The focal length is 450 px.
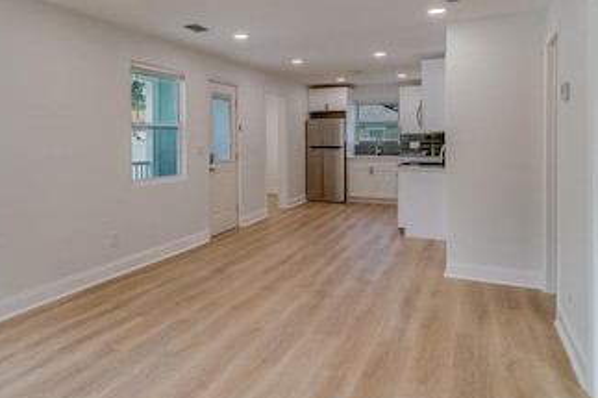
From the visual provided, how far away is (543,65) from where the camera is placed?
13.3 feet

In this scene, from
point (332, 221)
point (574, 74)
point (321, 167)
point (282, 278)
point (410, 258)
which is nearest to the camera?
point (574, 74)

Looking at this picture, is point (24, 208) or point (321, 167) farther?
point (321, 167)

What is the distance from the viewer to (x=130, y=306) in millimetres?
3436

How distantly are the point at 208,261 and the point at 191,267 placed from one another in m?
0.26

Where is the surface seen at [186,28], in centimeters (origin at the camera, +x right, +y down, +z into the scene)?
(-112, -166, 413)

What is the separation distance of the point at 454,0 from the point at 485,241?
2.15 meters

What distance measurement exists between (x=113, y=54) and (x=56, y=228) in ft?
5.60

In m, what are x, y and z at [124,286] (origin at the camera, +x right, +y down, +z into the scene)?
(-1.57, 0.76, 3.90)

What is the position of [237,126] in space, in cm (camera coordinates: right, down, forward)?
(-94, -106, 642)

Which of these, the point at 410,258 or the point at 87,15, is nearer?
the point at 87,15

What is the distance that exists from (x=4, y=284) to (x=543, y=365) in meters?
3.46

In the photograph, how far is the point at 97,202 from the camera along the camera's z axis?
3873mm

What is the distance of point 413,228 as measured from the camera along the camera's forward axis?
633cm

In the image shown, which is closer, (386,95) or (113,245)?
(113,245)

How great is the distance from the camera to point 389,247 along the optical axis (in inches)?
227

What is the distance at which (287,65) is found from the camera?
6657 mm

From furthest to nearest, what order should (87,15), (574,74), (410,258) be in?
(410,258) → (87,15) → (574,74)

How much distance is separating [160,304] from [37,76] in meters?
2.03

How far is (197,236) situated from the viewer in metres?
5.48

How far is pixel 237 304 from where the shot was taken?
3.62 meters

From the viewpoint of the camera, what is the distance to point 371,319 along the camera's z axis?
11.4 feet

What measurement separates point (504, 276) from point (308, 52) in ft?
10.6
